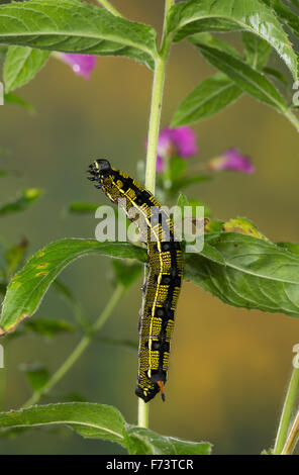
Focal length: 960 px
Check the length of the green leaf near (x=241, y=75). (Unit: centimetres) 3.8
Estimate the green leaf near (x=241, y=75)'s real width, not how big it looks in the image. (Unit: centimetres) 0.7
